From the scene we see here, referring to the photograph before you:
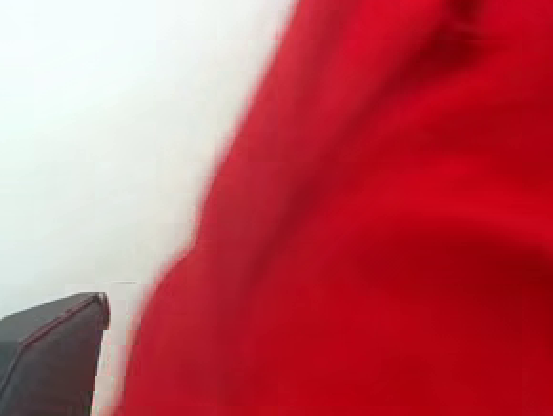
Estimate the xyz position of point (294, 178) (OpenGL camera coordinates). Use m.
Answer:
(0.004, 0.007, -0.186)

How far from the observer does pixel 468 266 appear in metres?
0.162

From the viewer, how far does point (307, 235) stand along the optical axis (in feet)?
0.575

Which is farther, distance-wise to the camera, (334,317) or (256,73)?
(256,73)

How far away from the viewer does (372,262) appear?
169 millimetres

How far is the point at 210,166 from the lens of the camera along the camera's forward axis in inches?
8.65

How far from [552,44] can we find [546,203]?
0.177ft

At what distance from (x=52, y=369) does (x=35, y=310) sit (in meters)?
0.014

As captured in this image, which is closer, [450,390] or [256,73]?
[450,390]

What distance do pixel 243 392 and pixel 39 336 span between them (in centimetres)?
7.9

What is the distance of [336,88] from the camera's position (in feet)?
0.657

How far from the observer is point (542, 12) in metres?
0.218

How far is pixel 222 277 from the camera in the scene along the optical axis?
17.7 centimetres

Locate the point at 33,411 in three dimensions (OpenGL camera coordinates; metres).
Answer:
(-0.024, -0.020, -0.073)

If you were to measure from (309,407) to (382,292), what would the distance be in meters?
0.032

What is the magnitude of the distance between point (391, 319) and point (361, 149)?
4.8cm

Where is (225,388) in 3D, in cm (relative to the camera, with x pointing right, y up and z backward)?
(-1.0, -3.7, -15.2)

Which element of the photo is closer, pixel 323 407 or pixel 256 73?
pixel 323 407

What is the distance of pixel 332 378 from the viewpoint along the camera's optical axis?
153mm

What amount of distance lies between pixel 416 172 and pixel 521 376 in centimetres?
5.7

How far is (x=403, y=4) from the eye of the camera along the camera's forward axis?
216 millimetres
